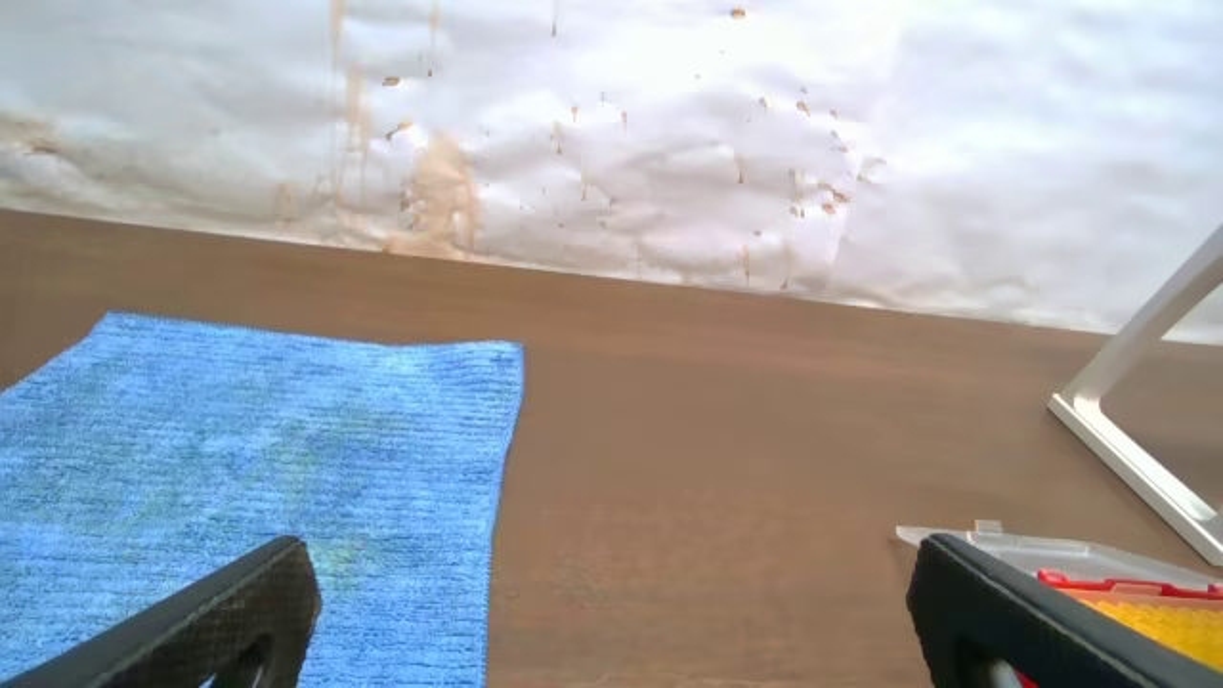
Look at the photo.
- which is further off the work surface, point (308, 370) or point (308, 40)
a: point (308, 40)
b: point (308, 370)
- a
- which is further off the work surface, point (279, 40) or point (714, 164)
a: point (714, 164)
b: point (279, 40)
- b
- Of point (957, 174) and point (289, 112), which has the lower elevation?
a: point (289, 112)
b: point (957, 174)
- a
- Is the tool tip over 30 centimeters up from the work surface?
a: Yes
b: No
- b
